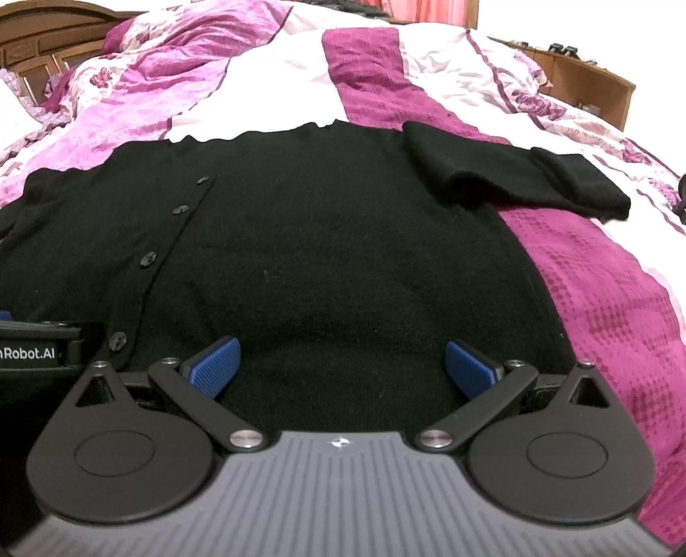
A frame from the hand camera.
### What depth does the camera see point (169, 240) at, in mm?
186 mm.

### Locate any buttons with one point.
(149, 258)

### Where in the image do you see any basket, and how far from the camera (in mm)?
No basket visible.

